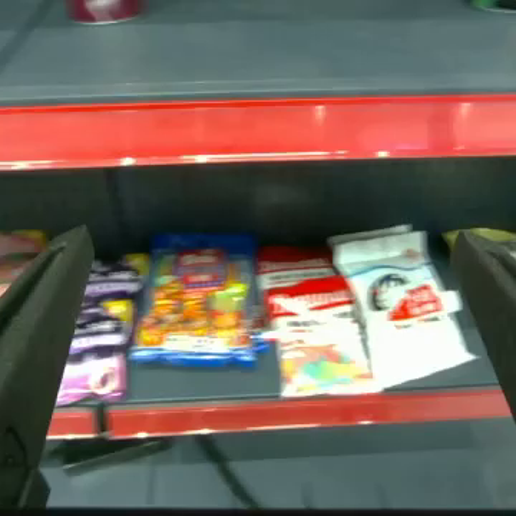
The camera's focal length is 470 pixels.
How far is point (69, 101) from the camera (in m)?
0.306
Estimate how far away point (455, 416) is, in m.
0.643
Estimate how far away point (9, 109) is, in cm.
30.7
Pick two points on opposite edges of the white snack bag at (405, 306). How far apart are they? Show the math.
Actual span ≈ 22.5 cm
Edge pixels: (380, 232), (429, 374)
Span in pixels = √((429 - 380)² + (374 - 232)²) = 150 px
